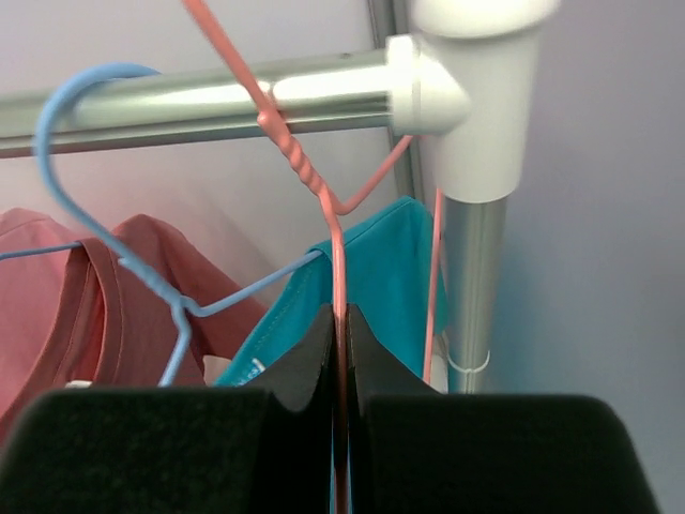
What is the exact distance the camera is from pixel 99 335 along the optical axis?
1.028ft

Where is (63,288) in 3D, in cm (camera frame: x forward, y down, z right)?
(30.2, 2.1, -20.7)

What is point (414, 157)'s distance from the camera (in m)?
0.50

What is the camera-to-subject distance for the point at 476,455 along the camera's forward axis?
3.1cm

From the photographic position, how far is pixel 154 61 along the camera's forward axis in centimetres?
39.5

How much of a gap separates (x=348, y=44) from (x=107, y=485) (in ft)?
1.47

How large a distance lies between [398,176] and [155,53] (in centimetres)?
29.9

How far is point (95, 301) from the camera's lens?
1.045 feet

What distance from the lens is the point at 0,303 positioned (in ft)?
1.23

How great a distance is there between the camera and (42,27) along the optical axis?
360mm

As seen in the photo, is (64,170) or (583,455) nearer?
(583,455)

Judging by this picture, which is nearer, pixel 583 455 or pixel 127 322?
pixel 583 455

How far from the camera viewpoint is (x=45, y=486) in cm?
3.0

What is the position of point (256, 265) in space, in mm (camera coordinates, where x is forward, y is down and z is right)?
(628, 8, -137)

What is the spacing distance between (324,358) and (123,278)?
0.33 metres

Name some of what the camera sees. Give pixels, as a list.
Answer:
- rail [215, 103]
- pink hanger [336, 257]

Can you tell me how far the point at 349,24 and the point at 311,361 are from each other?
1.295 ft

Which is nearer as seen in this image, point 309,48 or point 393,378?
point 393,378
